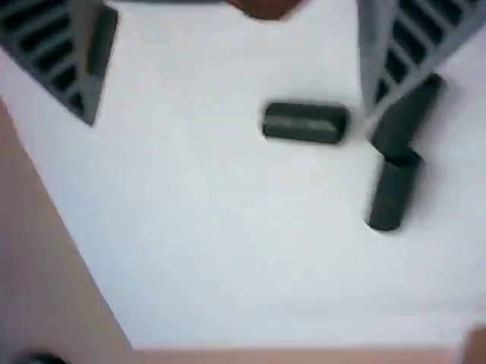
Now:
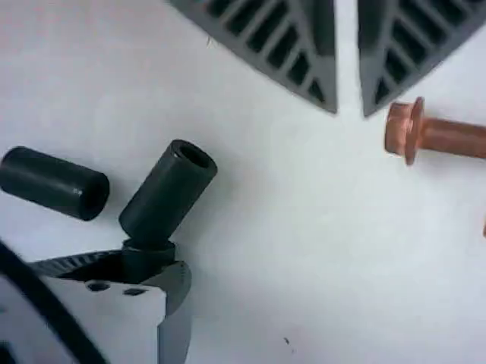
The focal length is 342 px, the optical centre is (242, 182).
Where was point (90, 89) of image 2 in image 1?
out of view
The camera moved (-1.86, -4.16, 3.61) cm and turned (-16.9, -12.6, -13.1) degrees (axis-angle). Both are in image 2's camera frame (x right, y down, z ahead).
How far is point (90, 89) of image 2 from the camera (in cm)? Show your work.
Same point in image 1: out of view, so can't triangulate
Estimated depth ≈ 20.9 cm
